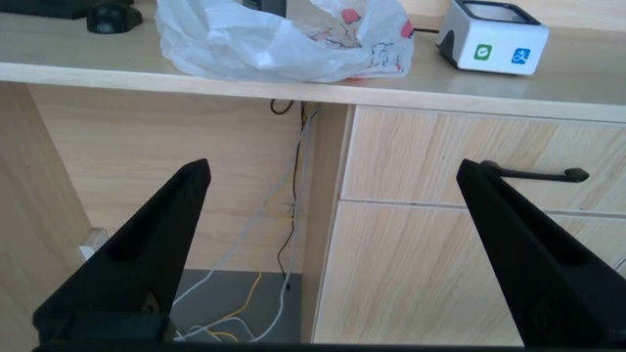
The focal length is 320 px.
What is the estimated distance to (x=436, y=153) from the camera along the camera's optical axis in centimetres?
39.6

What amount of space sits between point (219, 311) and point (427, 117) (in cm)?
102.1

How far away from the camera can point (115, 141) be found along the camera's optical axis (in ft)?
2.930

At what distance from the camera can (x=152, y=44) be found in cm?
39.3

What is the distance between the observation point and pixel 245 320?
1.102 metres

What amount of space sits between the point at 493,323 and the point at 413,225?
35.3 centimetres

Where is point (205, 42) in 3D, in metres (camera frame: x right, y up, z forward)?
(-0.083, 0.111, 0.248)

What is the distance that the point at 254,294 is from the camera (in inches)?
45.60

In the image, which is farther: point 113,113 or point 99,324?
point 113,113

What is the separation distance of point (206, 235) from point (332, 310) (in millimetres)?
667

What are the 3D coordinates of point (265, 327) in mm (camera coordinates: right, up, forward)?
(-157, -485, 1091)

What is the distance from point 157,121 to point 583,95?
0.878 m

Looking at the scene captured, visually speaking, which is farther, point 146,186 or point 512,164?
point 146,186

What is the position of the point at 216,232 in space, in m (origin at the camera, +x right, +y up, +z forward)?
(-0.329, -0.164, 1.108)

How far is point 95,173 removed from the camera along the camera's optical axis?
37.89 inches

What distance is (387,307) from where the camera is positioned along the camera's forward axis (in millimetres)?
597

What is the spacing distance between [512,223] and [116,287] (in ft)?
0.355

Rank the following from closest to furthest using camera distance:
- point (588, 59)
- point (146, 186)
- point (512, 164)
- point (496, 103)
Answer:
1. point (496, 103)
2. point (512, 164)
3. point (588, 59)
4. point (146, 186)

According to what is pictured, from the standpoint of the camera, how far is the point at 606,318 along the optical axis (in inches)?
2.65

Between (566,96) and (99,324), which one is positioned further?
(566,96)

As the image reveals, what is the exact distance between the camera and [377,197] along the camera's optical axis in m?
0.438

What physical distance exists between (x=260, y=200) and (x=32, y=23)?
683 millimetres

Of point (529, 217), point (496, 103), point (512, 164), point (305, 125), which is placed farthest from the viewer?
point (305, 125)
